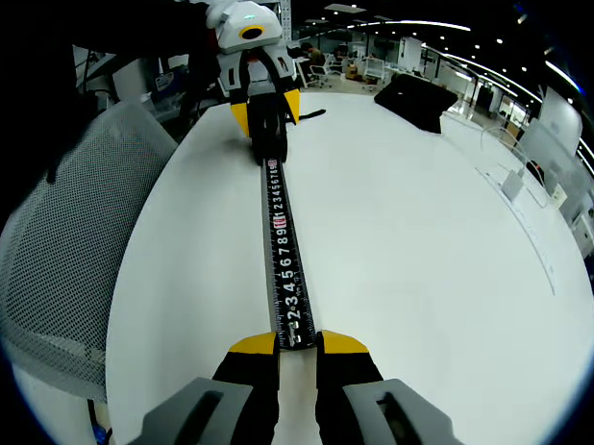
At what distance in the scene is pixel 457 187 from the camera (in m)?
0.228

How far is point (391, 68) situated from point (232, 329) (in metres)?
4.610

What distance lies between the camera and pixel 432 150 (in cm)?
29.4

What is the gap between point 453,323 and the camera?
11.7 cm

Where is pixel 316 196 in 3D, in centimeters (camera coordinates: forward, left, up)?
(21.1, -2.1, 2.7)

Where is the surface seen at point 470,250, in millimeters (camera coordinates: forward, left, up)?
(161, -189, -27)

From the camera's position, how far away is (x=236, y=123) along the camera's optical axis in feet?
1.196

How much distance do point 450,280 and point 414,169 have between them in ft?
0.555

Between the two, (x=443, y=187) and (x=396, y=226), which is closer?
(x=396, y=226)

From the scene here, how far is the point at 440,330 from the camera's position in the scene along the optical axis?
0.115m

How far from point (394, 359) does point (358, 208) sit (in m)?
0.145

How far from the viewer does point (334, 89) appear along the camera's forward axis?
115.81 inches

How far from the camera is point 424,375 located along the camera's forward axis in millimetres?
95

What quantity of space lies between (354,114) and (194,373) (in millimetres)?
478

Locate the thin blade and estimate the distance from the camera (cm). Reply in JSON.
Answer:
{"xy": [281, 237], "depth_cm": 16.6}

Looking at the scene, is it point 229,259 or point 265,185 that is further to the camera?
point 265,185

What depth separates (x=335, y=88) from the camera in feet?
9.885

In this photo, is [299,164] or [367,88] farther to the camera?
[367,88]
